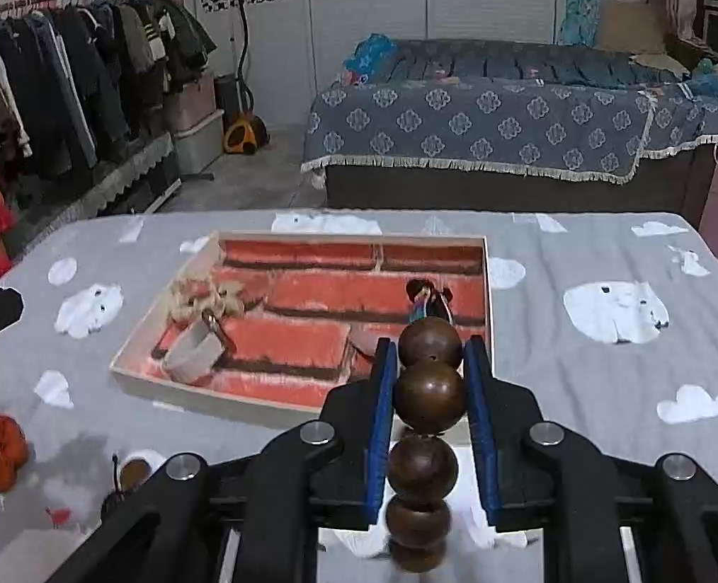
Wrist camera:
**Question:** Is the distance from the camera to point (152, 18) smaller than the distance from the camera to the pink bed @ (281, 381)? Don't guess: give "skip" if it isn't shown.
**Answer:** skip

**Question:** Say the depth of point (519, 332). (in cm)
**Answer:** Roughly 38cm from the viewpoint.

